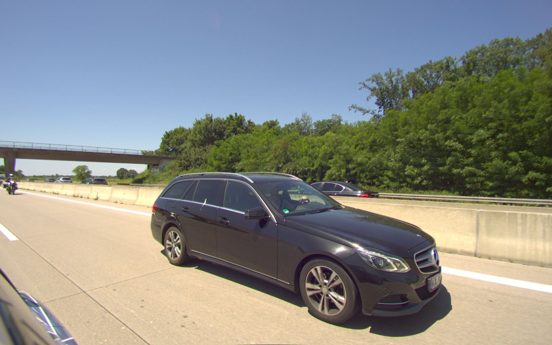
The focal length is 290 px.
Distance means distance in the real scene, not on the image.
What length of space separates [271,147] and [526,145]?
26.8m

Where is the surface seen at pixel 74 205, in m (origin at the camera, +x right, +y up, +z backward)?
(-10.27, -1.71, -14.90)

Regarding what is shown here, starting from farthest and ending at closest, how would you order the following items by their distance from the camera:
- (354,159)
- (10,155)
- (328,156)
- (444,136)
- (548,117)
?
(10,155)
(328,156)
(354,159)
(444,136)
(548,117)

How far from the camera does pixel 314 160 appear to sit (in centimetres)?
3506

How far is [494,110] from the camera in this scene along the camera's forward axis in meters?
22.7

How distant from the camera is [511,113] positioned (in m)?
21.5

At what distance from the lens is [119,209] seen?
41.9 feet

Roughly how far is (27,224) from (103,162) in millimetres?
56872

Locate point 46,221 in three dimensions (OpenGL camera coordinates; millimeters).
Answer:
(-7457, -1601, -9493)

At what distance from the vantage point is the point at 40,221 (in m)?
9.40

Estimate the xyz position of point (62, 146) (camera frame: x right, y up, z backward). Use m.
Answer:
(-39.01, 4.56, -53.59)

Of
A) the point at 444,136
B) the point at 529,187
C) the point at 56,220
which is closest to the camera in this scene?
the point at 56,220

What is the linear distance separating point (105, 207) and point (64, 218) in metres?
3.55

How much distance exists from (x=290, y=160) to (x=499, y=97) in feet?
73.8

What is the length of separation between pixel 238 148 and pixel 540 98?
38.6m

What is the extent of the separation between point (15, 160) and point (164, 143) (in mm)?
30983

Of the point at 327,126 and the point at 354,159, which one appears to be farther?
the point at 327,126

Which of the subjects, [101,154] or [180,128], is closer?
[101,154]

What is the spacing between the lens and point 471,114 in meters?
23.4

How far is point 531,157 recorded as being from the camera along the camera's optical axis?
2082 cm

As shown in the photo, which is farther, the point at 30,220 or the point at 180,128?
the point at 180,128

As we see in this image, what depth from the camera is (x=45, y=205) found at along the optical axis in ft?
49.3

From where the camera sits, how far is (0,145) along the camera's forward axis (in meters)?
48.6
